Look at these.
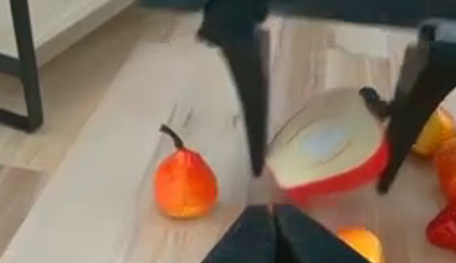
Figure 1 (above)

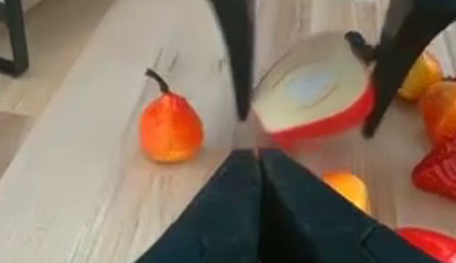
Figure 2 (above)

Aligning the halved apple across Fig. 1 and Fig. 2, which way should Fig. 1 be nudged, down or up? up
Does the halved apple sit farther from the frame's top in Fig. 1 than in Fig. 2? yes
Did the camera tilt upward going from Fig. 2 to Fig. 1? yes
